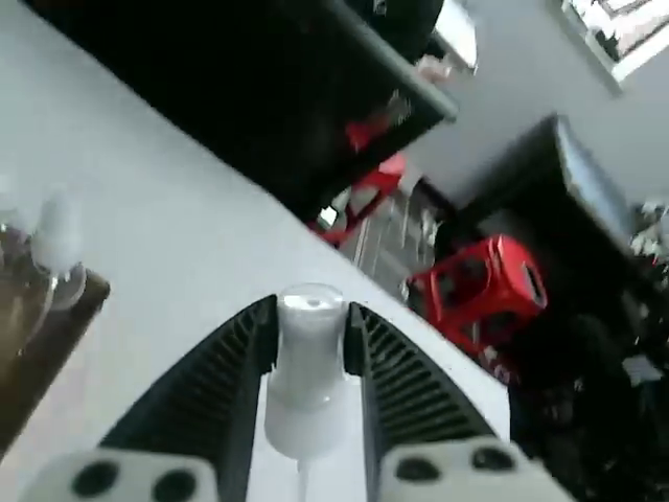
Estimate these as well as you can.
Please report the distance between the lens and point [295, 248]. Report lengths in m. 0.554 m
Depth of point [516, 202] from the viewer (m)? 2.087 m
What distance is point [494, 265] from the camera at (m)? 1.676 m
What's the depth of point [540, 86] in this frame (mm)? 1912 mm
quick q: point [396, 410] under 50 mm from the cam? nope
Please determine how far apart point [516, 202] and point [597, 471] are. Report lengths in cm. 110.9 cm
